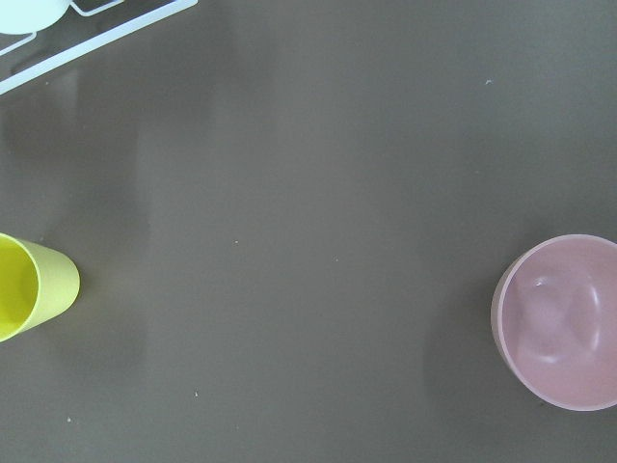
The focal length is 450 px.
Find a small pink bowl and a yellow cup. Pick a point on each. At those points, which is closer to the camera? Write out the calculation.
Small pink bowl: pixel (553, 311), depth ~ 40.1 cm
Yellow cup: pixel (40, 279), depth ~ 30.7 cm
Depths: 30.7 < 40.1
Closer: yellow cup
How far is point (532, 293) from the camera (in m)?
0.401
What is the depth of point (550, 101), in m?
0.414
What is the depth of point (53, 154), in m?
0.392
